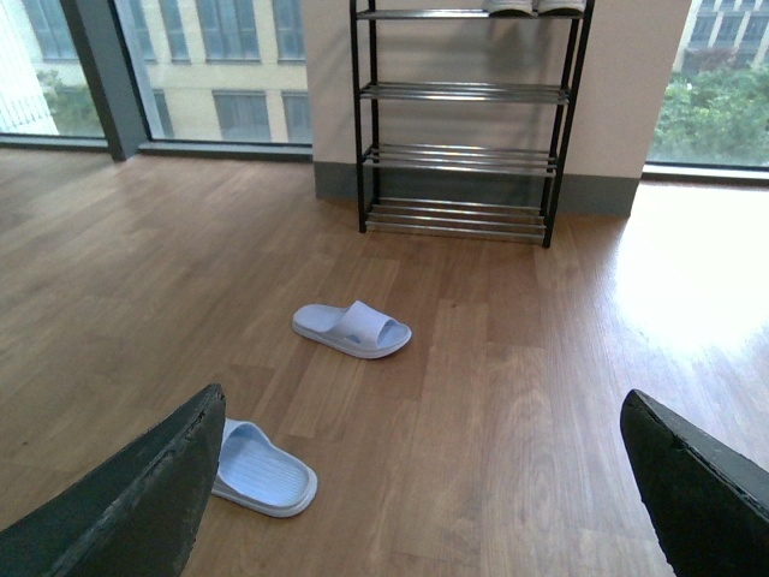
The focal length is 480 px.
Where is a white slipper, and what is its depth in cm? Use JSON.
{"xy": [358, 331], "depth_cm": 89.2}
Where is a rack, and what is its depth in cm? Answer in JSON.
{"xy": [465, 216], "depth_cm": 144.6}
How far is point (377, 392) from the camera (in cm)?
83.1
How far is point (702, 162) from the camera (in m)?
1.670
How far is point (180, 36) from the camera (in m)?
1.750
